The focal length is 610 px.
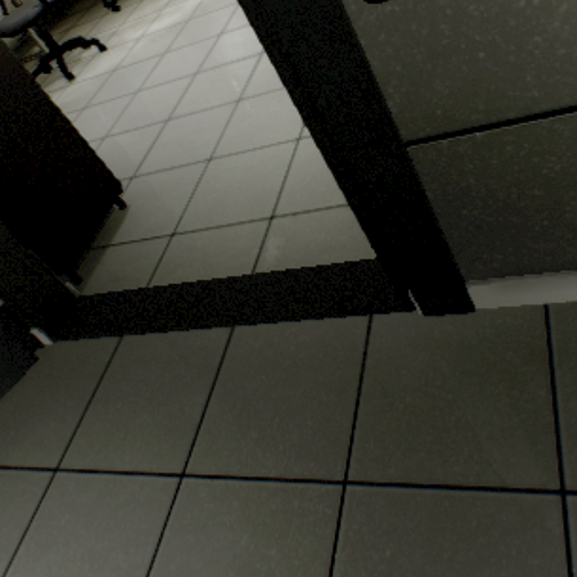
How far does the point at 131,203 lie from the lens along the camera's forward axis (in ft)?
9.85

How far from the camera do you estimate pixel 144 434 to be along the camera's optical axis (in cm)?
201

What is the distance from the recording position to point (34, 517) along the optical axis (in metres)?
2.01

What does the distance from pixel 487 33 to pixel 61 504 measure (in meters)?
1.78

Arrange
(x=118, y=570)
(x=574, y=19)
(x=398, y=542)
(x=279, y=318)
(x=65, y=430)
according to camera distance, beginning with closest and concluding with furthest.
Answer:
(x=574, y=19) < (x=398, y=542) < (x=118, y=570) < (x=279, y=318) < (x=65, y=430)

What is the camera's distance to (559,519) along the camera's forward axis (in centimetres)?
135

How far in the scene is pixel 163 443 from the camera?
6.42ft

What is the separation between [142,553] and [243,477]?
315 mm

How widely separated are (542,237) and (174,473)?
1.20 meters

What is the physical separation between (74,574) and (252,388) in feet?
2.15

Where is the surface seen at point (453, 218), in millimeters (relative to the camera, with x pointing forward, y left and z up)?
(1493, -411, 183)

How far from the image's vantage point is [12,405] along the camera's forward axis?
2406mm

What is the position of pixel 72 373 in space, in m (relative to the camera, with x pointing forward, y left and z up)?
(2.36, 0.79, -0.29)

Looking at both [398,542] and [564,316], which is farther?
[564,316]

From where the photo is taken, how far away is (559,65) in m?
1.09

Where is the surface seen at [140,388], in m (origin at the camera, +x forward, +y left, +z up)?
(2.15, 0.49, -0.31)

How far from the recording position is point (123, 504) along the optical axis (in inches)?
74.3

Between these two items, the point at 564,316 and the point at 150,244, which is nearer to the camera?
the point at 564,316

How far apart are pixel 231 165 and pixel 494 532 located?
192cm

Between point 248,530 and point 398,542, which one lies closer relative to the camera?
point 398,542

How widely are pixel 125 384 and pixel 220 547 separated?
0.72 m

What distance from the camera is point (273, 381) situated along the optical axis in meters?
1.91

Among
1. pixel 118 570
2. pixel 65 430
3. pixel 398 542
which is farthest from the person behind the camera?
pixel 65 430
